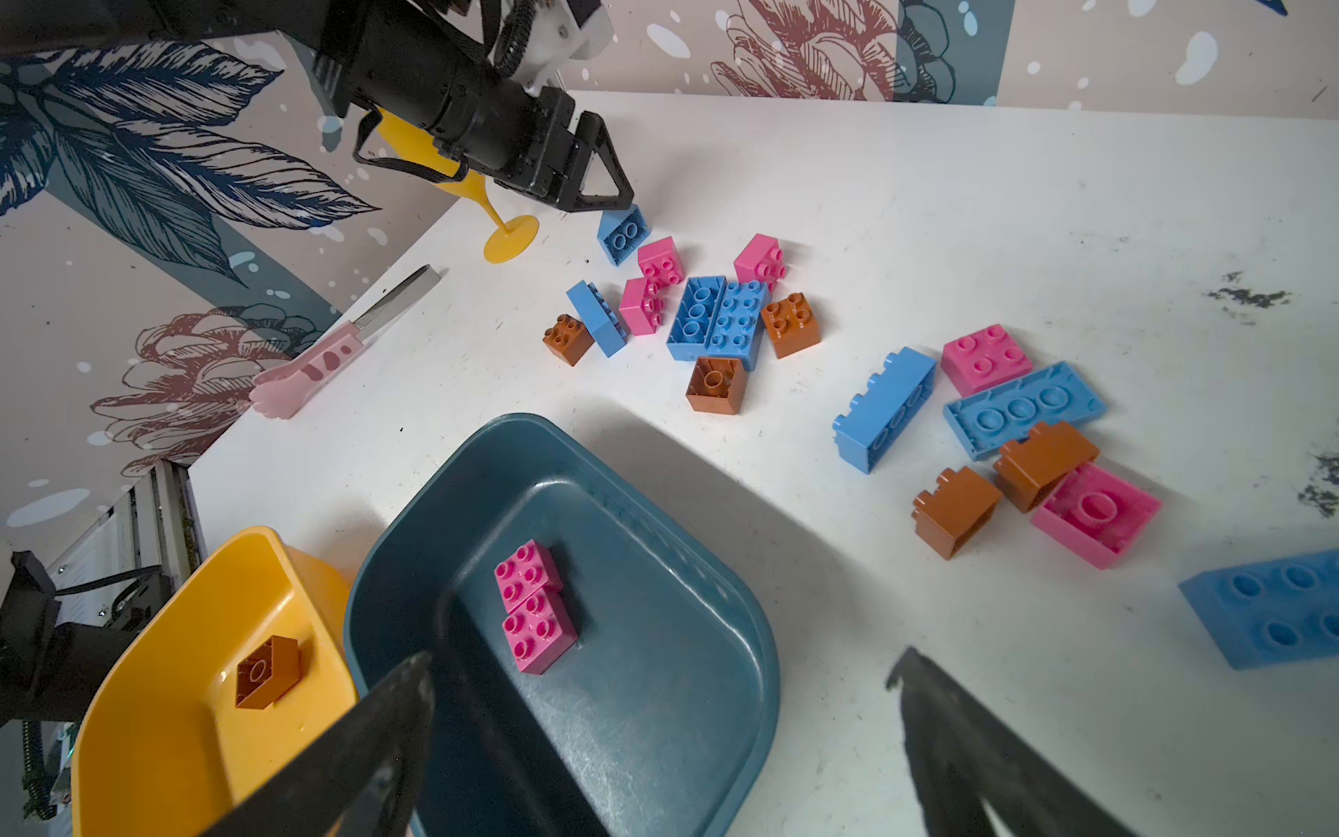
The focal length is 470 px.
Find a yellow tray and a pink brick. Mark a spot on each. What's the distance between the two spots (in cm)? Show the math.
Yellow tray: pixel (174, 754), depth ≈ 32.5 cm
Pink brick: pixel (1095, 515), depth ≈ 21.5 cm
Gap across the image ≈ 56.4 cm
Depth gap = 32.5 - 21.5 = 11.0 cm
Distance = √(gap across the image² + depth gap²) = √(56.4² + 11.0²) = 57.5 cm
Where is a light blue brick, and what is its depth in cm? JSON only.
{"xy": [992, 416], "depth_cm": 25.6}
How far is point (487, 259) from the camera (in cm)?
55.8
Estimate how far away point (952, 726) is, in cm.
7.5
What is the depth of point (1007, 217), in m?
0.33
